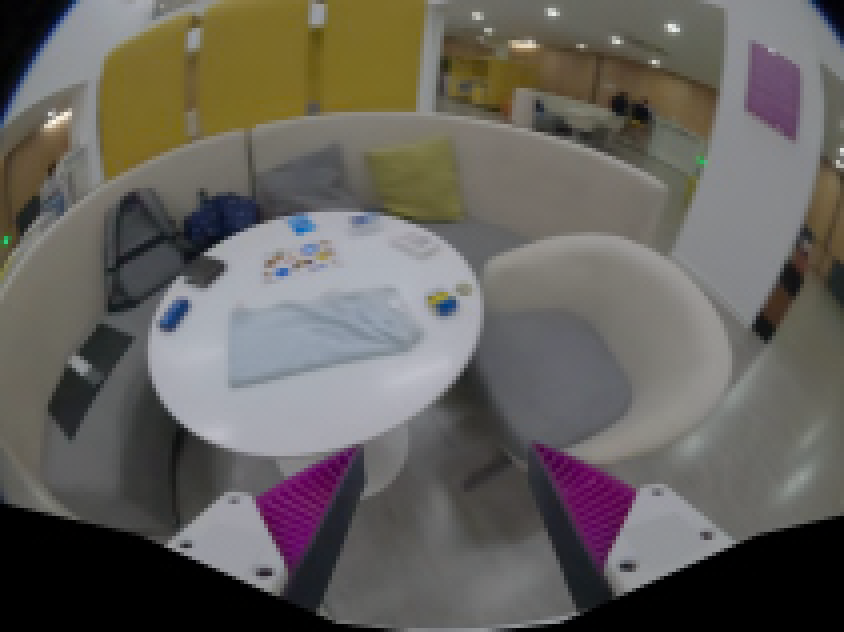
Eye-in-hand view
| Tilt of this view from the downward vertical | 48 degrees |
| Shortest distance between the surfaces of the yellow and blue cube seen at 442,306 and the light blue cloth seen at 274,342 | 5.3 cm |
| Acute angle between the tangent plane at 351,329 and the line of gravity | 84 degrees |
